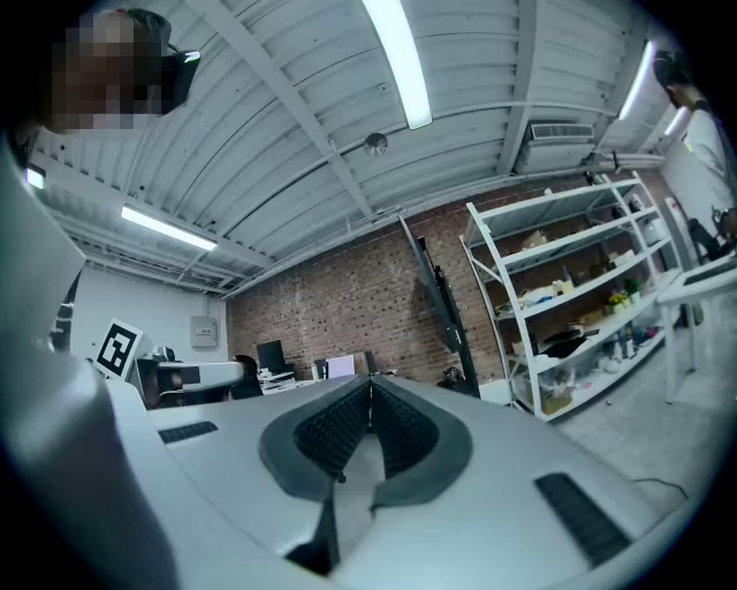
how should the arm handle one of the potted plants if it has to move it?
Grip the pot gently, keep it upright
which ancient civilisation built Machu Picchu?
The Inca
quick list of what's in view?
Gripper fingers, a white shelving unit with assorted items, a brick wall, ceiling lights, a black-and-white marker, desks with monitors, and two people.
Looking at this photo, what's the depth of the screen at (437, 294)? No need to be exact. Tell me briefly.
About 0.7 meters.
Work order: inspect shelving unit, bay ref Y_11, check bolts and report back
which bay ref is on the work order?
The bay ref is Y_11.
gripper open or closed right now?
Closed, or nearly so at the tips
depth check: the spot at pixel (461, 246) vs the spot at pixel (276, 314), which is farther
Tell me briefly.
The spot at pixel (276, 314) sits farther back.
